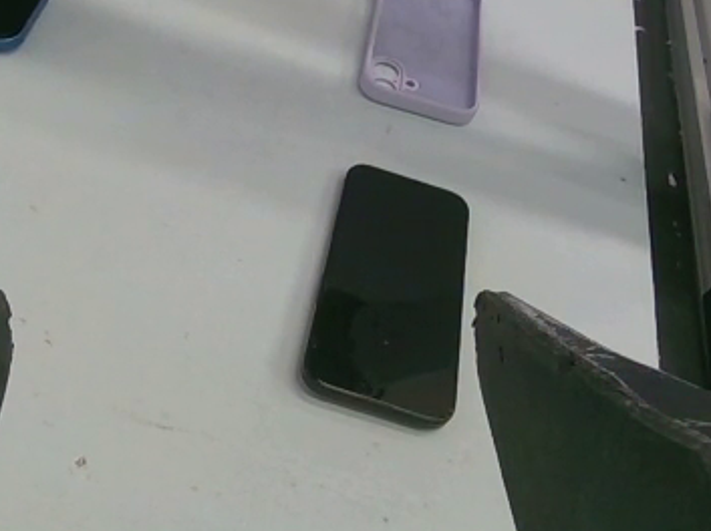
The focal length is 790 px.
In which lateral direction, left or right, does the black phone at (x=389, y=304) sit relative to the gripper?
1: right
2: left

1

Exercise: find the lateral displacement from the fingertips to the lilac case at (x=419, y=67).
1: right: 11.3 cm
2: left: 11.3 cm

1

